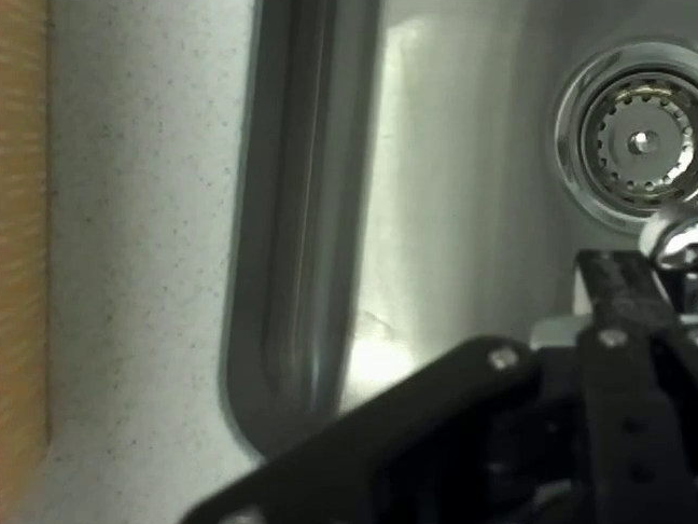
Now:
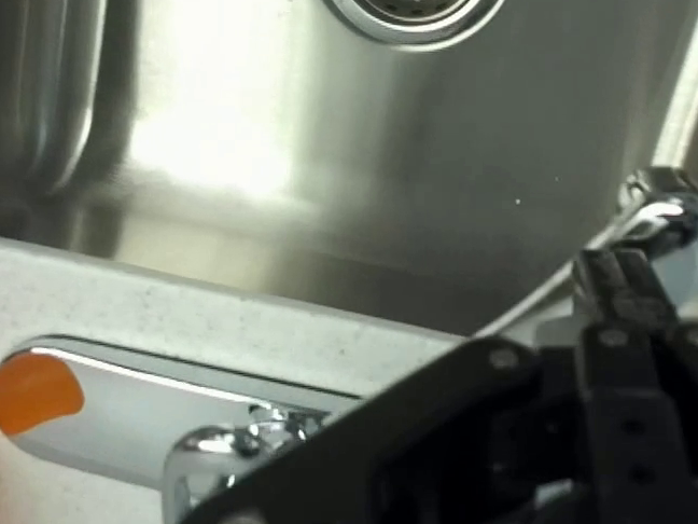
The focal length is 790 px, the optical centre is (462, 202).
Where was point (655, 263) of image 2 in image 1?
moved
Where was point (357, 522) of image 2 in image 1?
on the gripper
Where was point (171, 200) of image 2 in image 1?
hidden
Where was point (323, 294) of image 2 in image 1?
hidden
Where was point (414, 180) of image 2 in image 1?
hidden
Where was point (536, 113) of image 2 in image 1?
out of view
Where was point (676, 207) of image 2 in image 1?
moved
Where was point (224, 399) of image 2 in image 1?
out of view
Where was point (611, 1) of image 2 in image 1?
out of view
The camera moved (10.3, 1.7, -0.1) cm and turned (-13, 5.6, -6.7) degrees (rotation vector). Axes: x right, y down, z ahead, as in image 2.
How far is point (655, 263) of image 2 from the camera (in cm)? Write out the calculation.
In image 1: it moved, so can't triangulate
Estimated depth: about 17.5 cm
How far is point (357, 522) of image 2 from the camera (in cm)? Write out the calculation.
In image 1: it moves with the camera, so can't triangulate
Estimated depth: about 8.9 cm
